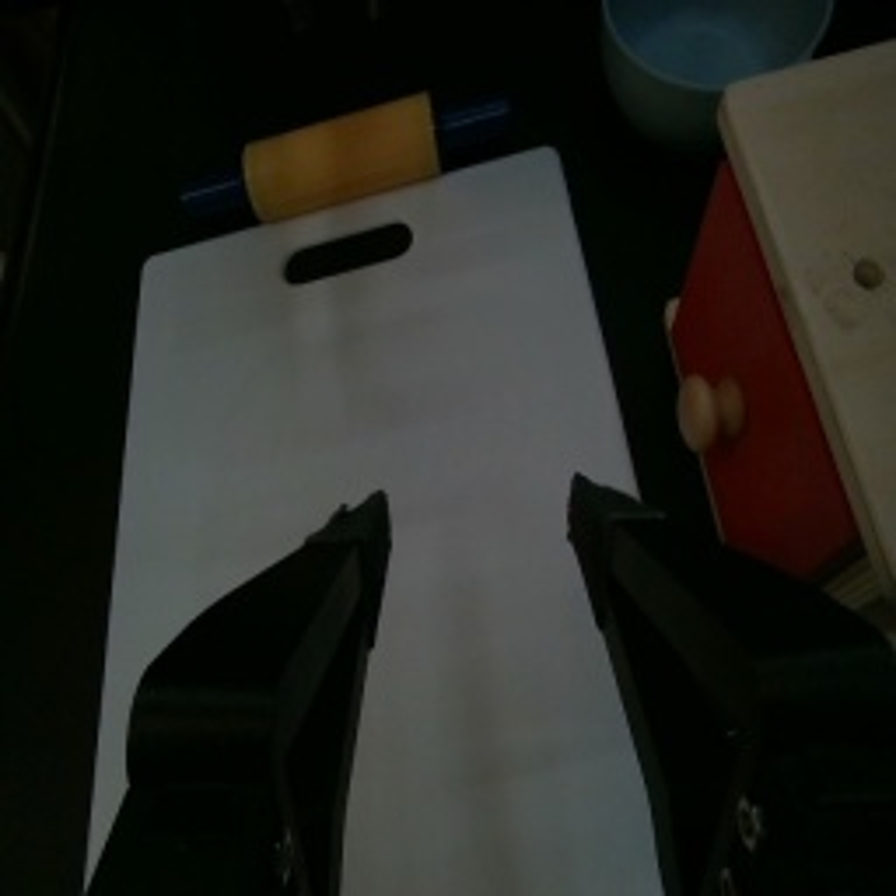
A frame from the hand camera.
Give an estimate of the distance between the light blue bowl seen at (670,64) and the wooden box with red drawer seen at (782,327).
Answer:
0.216 m
